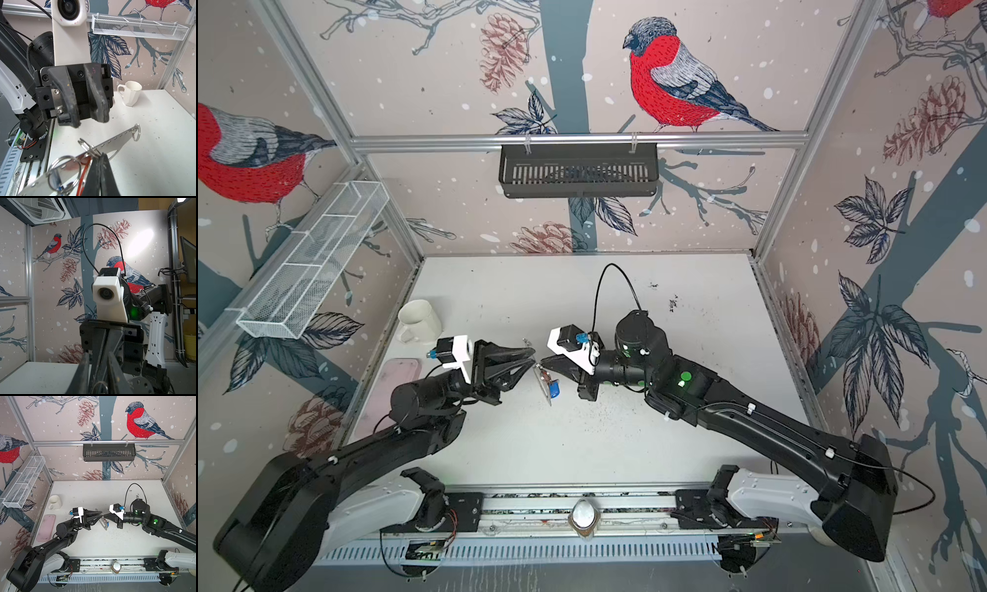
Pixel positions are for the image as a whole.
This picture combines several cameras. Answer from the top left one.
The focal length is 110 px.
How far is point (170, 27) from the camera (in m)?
0.551
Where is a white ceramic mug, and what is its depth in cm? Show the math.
Location: (131, 93)
Edge pixels: (123, 103), (132, 81)
Size in the image = √((132 − 123)² + (103 − 81)²) = 24 px
Physical size ≈ 12.4 cm
Distance = focal length × physical size / size in the image = 110 × 12.4 / 24 = 56.8 cm
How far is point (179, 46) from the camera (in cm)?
65.7
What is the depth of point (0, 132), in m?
0.431
